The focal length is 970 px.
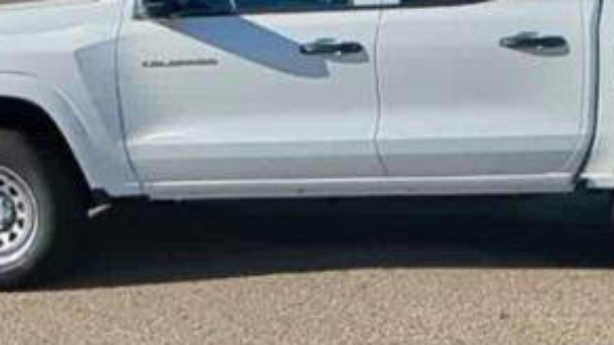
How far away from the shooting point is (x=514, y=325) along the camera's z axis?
4203 mm

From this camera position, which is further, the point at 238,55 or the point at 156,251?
the point at 156,251

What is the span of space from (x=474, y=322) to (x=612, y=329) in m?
0.60

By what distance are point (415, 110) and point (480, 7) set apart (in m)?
0.56

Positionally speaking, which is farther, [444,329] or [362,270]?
[362,270]

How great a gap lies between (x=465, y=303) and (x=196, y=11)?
1.83m

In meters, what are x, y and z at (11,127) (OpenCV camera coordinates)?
(-1.40, -0.23, 4.91)

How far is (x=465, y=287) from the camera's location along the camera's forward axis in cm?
468

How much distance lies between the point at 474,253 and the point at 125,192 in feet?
5.94

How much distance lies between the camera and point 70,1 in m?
5.01

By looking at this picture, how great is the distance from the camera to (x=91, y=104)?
4.67 m

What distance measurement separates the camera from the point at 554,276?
4760mm

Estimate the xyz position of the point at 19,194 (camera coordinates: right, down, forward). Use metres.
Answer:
(-1.36, 0.10, 4.93)

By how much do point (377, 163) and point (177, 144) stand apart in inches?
36.9

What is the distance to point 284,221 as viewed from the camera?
5.85m

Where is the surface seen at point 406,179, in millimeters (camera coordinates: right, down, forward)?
(476, 36, 4626)

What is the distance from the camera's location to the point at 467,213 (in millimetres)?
5880

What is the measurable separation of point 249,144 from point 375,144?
589 mm

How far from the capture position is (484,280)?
4750 millimetres

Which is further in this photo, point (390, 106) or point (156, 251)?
point (156, 251)

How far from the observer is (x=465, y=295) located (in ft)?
15.0
